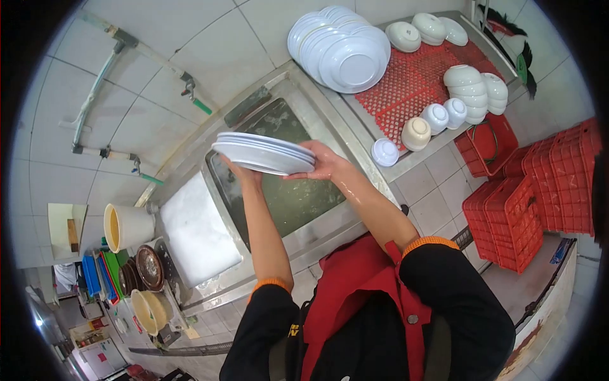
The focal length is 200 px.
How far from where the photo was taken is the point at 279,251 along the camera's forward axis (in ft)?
1.398

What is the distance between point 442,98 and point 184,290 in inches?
56.38

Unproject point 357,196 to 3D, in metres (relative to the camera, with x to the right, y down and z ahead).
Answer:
(0.102, -0.004, 0.403)

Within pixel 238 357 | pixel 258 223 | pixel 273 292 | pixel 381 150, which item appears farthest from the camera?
pixel 381 150

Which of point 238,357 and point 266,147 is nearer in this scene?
point 238,357

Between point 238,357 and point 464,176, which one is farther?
point 464,176

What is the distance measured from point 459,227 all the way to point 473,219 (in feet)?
0.467

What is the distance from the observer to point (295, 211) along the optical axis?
0.665 meters

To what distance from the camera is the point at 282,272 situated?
401mm

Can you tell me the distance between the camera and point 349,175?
41.1 centimetres

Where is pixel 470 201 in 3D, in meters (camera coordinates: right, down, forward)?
(1.246, 0.028, 1.131)

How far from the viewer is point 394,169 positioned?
1.893 feet

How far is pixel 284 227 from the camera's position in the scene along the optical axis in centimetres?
66.9

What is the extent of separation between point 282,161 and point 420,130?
413mm

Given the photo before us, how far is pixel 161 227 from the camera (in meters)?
0.791

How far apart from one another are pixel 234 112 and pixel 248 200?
1.347ft

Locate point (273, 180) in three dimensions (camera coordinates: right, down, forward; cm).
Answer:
(-13.3, -6.6, 73.3)

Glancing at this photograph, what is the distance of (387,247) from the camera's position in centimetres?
36.0

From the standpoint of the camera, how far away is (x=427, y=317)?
0.559ft

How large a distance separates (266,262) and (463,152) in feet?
5.444

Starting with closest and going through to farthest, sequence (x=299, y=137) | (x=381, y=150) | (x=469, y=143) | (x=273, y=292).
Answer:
1. (x=273, y=292)
2. (x=381, y=150)
3. (x=299, y=137)
4. (x=469, y=143)

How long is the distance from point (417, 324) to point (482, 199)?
4.374ft
